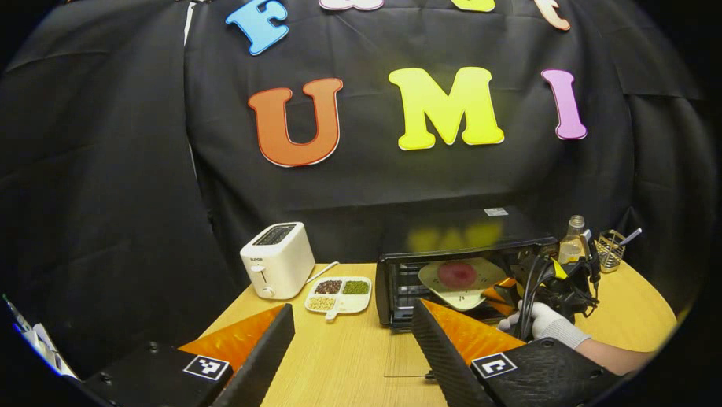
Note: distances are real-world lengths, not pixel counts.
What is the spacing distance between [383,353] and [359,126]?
63.1 cm

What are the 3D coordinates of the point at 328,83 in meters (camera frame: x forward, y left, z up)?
(0.664, 0.095, 0.402)

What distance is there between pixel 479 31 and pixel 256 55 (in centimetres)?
74.6

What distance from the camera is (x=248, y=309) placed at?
0.504 metres

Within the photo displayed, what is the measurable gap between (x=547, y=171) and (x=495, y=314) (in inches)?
21.57

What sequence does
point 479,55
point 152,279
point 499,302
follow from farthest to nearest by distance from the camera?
point 479,55 > point 152,279 > point 499,302

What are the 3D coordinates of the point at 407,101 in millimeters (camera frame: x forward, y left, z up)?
(653, -135, 327)

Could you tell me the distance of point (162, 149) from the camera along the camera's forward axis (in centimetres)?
56.1

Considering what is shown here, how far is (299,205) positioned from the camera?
74.5 centimetres

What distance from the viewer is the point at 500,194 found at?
0.669m

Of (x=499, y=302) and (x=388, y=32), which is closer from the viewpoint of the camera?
(x=499, y=302)

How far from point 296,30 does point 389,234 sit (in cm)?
78.5

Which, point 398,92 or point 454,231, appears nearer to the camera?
point 454,231

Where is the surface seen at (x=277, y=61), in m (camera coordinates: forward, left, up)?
(0.658, 0.268, 0.522)

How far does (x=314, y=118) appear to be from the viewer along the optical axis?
689 millimetres

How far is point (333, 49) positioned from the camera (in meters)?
0.639

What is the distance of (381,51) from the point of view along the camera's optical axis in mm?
627

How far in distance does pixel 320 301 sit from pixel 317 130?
0.523 meters

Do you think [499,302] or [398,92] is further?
[398,92]

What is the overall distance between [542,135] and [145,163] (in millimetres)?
1192

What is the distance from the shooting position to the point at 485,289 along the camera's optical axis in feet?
1.347

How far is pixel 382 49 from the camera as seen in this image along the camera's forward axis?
2.050ft

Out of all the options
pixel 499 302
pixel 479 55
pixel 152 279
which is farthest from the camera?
pixel 479 55
